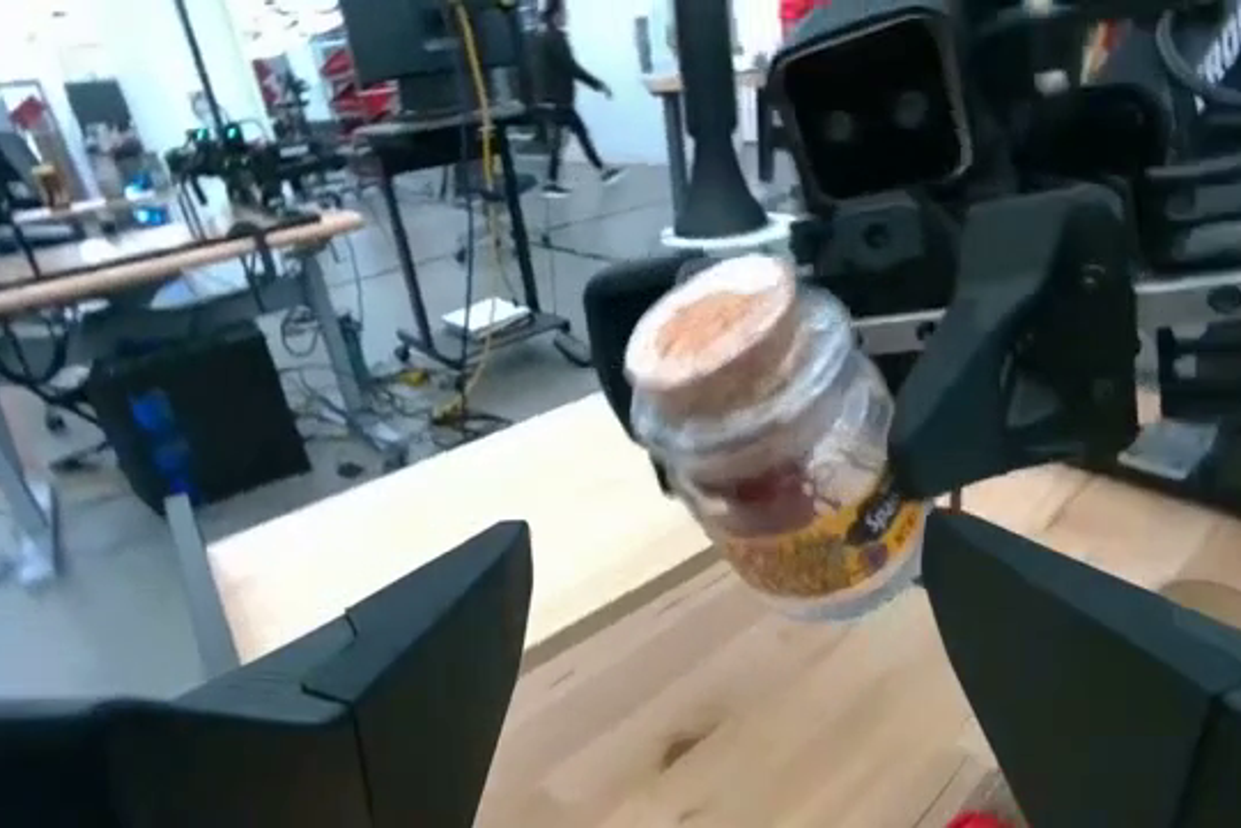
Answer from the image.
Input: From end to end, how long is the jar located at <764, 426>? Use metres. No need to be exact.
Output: ~0.07 metres.
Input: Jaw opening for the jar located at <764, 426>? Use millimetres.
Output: ~40 millimetres.
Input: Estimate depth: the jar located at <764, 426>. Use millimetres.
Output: ~113 millimetres.
